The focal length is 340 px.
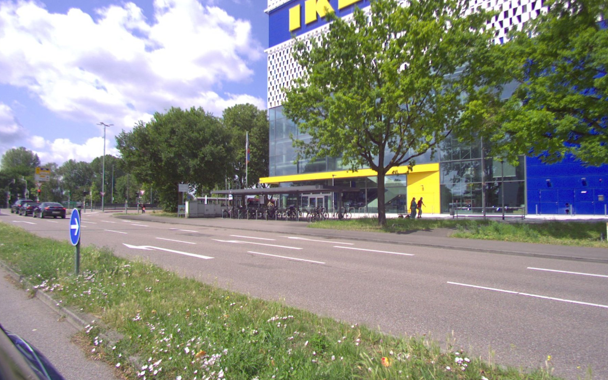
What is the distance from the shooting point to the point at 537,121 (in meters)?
13.4

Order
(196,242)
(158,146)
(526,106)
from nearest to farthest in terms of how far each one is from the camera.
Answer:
(196,242) < (526,106) < (158,146)

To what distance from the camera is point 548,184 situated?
28.4 metres

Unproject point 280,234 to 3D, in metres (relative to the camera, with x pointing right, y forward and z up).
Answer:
(-1.32, 19.20, -2.46)

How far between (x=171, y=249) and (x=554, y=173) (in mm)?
30756

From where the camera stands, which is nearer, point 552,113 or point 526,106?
point 552,113

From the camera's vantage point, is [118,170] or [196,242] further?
[118,170]

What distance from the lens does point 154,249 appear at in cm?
1083

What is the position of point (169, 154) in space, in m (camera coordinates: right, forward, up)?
(-12.81, 32.50, 3.25)

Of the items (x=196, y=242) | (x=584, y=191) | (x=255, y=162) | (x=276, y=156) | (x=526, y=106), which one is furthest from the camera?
(x=255, y=162)

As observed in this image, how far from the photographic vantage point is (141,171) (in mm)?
33914

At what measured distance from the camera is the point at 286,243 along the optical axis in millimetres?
13502

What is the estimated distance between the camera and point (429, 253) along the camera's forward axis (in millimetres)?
11596

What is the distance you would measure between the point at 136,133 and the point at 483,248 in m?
30.4

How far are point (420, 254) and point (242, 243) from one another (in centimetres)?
653

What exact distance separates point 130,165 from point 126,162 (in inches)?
19.4

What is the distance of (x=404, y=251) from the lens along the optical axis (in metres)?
11.8

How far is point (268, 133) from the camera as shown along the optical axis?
66140 millimetres

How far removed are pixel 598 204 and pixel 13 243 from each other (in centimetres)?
3579

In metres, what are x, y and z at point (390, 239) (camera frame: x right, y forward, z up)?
(3.96, 15.53, -2.23)

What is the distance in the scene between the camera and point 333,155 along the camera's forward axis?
68.3ft

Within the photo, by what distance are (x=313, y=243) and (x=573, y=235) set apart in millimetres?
11991

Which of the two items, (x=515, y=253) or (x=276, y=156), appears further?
(x=276, y=156)
